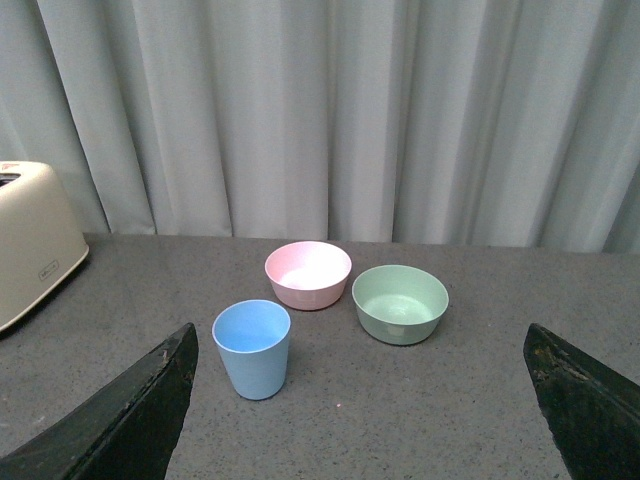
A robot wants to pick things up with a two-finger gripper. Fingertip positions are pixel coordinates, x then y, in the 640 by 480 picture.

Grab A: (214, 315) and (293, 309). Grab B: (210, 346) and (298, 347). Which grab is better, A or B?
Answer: B

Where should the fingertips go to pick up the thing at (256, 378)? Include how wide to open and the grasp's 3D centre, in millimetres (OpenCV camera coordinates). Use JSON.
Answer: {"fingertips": [[209, 352], [297, 338]], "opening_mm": 90, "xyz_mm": [-67, 103, 407]}

